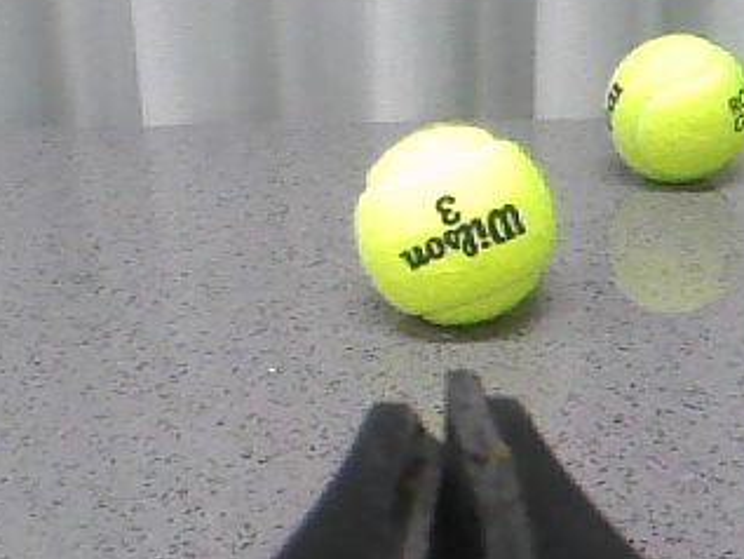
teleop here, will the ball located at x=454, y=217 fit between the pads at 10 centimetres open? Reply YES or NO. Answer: YES.
